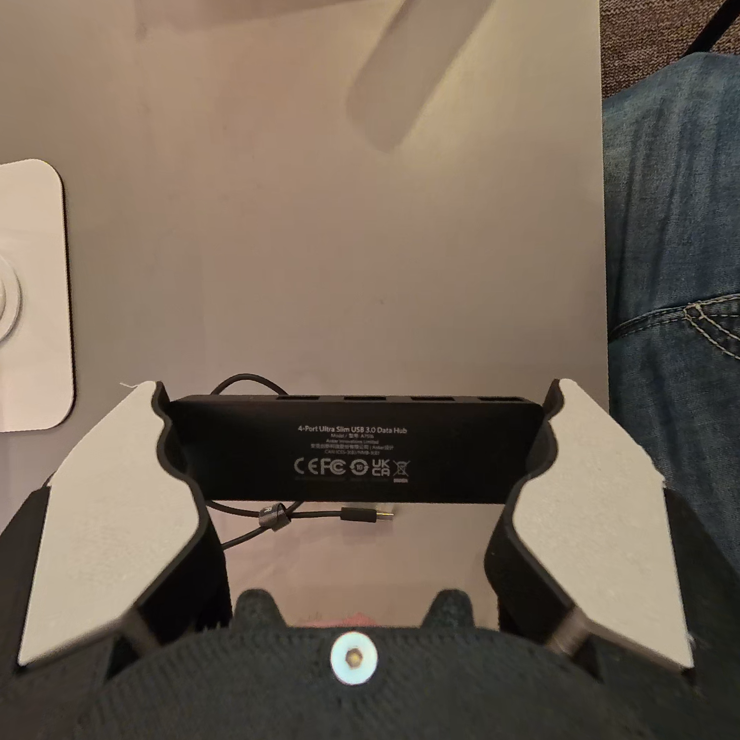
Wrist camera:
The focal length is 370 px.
How much distance separates the camera from the point at column 494, row 166?

0.275 m from the camera.

Let me know the depth of the point at column 15, row 105.

The camera is 0.330 m from the point at column 15, row 105.

depth from camera for the point at column 217, row 85

Maybe 0.307 m.

Please compare the point at column 122, row 584 and the point at column 336, row 44 and say which is nearer to the camera.

Looks like the point at column 122, row 584.

what is distance between the point at column 336, row 44 and the point at column 217, row 85

About 0.097 m apart.

Depth to the point at column 205, row 200, please.

Around 0.301 m.

Does the gap between the lens and the point at column 463, row 368 exceed 0.7 m? Answer yes or no.

no

The point at column 205, row 200 is how far from the point at column 463, row 368?

Somewhere around 0.238 m.

